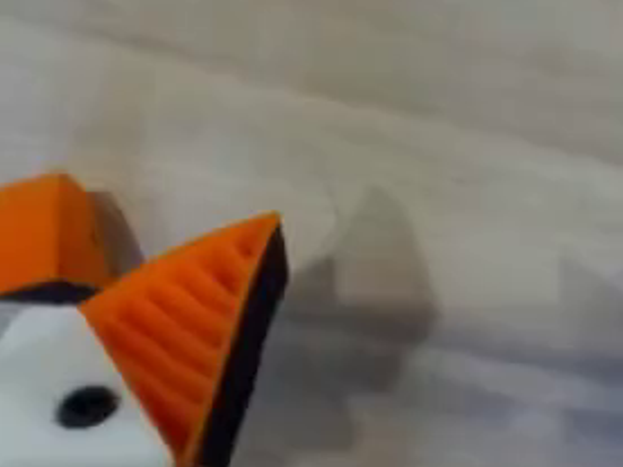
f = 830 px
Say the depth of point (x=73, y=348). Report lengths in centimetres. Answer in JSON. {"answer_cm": 17.2}
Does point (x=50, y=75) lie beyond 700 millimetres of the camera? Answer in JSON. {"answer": false}
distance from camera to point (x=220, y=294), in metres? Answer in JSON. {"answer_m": 0.184}
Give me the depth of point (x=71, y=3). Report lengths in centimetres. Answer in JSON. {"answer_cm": 33.1}
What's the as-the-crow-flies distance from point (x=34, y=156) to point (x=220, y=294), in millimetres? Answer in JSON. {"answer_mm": 169}
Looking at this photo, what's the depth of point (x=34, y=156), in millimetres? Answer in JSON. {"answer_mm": 325}
